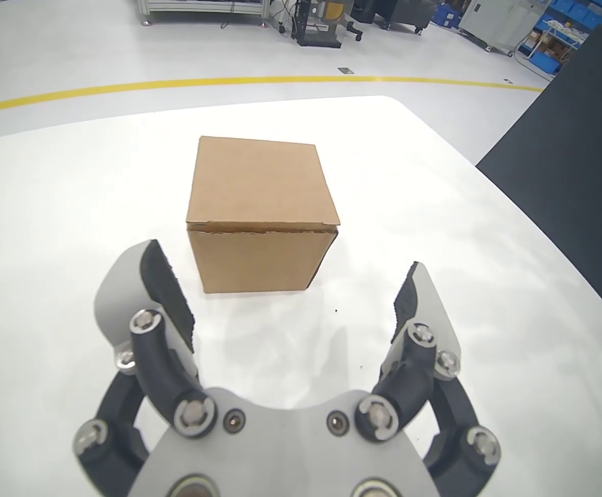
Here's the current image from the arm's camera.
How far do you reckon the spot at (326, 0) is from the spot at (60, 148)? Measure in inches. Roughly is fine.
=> 118
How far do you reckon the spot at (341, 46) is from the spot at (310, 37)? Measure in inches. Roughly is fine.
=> 17
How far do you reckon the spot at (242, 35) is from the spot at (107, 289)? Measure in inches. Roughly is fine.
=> 119
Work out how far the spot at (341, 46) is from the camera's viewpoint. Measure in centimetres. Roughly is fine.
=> 263
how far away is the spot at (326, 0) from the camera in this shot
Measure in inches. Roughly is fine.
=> 86
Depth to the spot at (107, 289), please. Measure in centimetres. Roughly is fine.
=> 7
